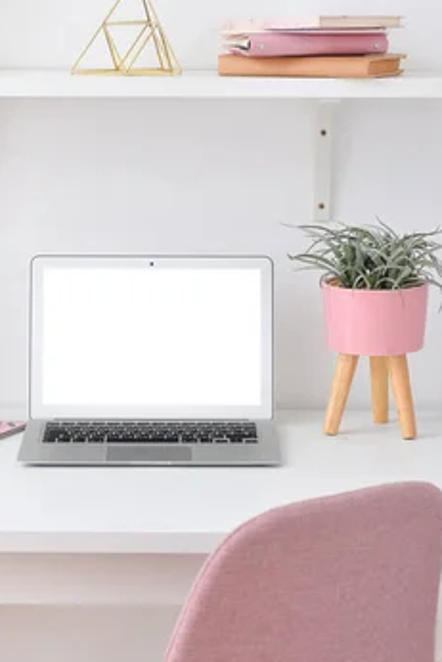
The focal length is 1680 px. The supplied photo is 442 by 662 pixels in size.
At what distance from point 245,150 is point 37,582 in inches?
31.2

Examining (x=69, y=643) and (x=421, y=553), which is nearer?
(x=421, y=553)

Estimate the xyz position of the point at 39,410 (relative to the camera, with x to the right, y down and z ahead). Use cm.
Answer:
(-26, 11, 238)

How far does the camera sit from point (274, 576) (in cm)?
159

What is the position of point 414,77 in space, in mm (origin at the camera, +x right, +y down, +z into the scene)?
(257, -336, 2249)

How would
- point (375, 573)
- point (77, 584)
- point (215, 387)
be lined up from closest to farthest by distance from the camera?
point (375, 573) < point (77, 584) < point (215, 387)

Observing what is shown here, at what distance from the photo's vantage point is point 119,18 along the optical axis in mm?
2417

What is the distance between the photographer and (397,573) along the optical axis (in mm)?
1691

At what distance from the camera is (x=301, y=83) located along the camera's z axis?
220cm

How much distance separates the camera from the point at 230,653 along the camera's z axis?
161 cm

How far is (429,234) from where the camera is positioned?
2329 mm

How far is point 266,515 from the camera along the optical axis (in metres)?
1.57

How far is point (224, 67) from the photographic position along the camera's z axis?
88.2 inches

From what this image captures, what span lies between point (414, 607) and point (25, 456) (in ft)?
2.16

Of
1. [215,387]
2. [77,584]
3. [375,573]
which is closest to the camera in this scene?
[375,573]

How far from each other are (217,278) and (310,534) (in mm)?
854

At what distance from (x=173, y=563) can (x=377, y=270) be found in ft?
1.82

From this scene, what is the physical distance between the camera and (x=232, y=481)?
83.1 inches

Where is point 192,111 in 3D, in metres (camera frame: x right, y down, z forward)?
(-0.04, -0.32, 2.46)

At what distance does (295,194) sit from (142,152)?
0.23 meters

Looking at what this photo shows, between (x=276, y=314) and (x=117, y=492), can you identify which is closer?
(x=117, y=492)

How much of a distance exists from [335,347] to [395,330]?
0.09 meters

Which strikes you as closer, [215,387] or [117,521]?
[117,521]
